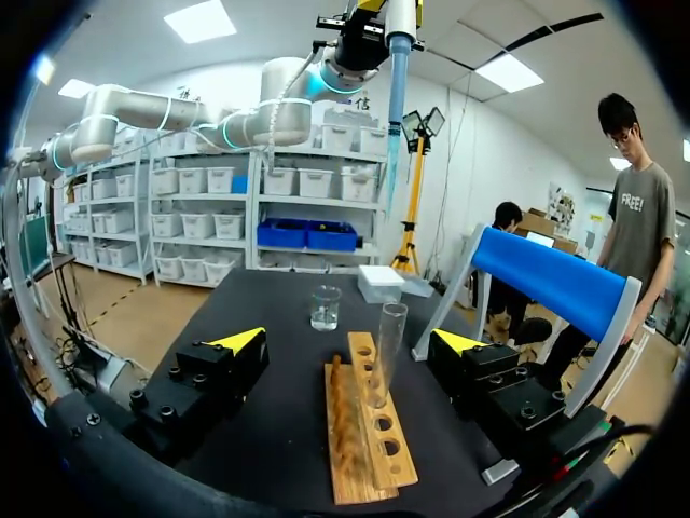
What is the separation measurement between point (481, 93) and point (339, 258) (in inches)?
111.00

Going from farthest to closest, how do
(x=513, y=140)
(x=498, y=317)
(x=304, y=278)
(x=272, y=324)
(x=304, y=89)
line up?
(x=513, y=140), (x=498, y=317), (x=304, y=278), (x=272, y=324), (x=304, y=89)

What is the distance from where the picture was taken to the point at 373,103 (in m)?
2.125

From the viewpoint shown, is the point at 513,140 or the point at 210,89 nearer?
the point at 210,89

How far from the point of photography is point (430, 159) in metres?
2.387

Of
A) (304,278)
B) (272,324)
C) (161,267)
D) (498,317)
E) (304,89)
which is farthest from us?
(498,317)

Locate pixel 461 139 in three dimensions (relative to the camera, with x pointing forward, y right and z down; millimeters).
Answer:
(2386, 1425, -1442)

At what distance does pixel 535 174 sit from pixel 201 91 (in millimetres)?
4945

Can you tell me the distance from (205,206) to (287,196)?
1.097 metres

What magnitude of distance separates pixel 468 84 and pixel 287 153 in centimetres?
232.6

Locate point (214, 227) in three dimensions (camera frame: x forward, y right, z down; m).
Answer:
(1.959, -1.343, -0.258)

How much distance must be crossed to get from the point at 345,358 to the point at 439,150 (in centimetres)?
266.4

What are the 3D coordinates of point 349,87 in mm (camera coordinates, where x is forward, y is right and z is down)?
(329, 0, -294)

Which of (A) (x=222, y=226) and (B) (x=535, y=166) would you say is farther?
(B) (x=535, y=166)

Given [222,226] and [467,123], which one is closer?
[222,226]

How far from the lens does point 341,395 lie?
254mm

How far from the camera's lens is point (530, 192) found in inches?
107.19

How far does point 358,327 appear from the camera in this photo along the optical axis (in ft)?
1.622

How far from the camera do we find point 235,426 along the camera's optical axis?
0.208m

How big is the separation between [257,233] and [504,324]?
100.33 inches

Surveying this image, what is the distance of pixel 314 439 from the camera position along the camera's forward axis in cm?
21.7

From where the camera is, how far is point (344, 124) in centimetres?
215.4

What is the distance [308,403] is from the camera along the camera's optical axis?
279mm
